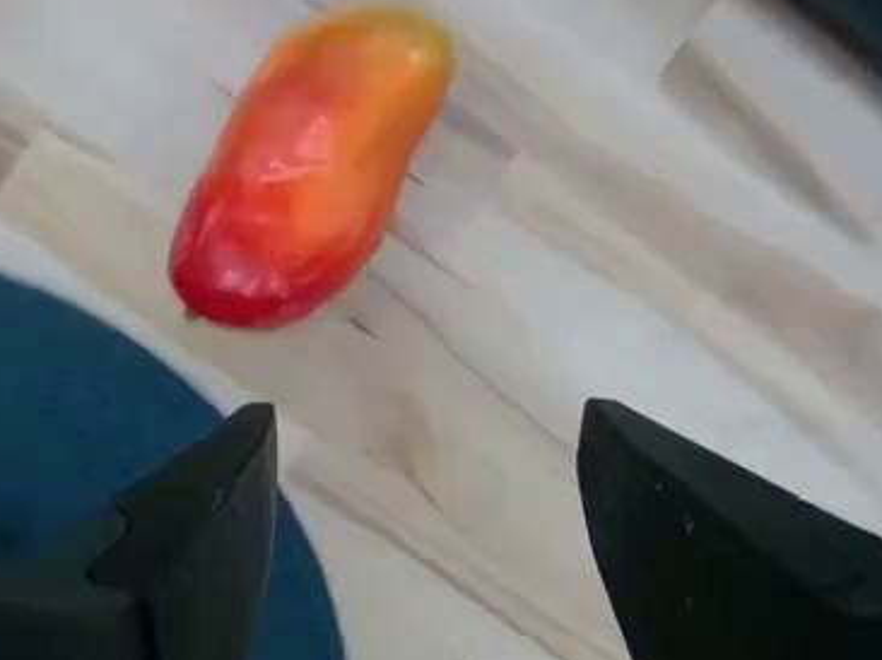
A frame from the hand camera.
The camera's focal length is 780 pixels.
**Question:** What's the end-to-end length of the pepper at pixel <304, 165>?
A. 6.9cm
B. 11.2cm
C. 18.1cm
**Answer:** B.

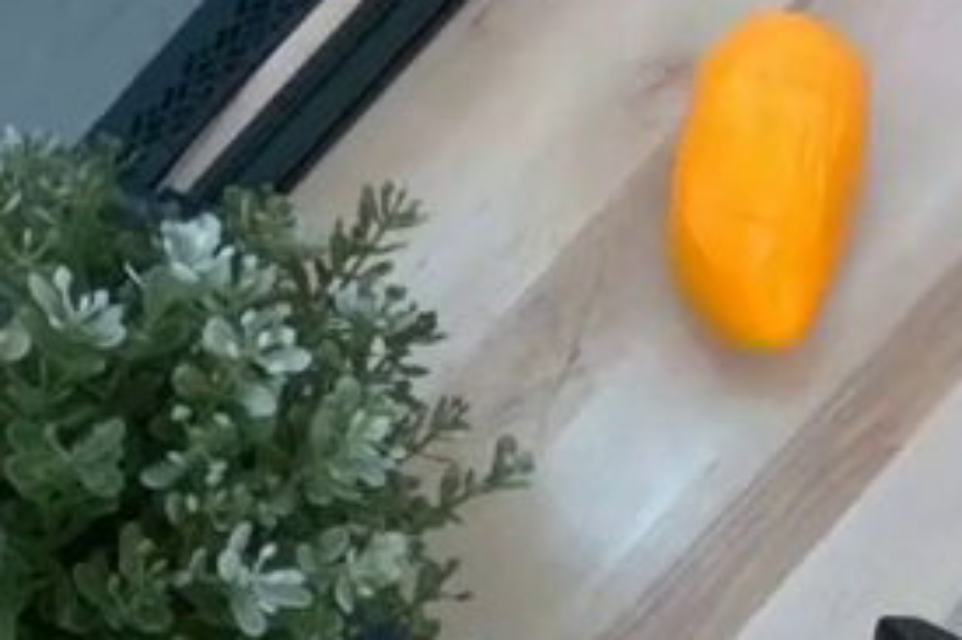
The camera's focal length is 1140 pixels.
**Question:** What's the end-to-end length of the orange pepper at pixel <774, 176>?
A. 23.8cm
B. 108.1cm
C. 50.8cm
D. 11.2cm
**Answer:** D.

